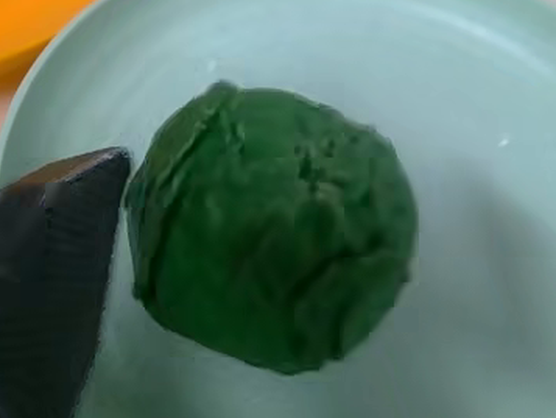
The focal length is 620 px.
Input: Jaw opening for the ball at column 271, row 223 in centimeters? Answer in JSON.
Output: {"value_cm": 5.0}
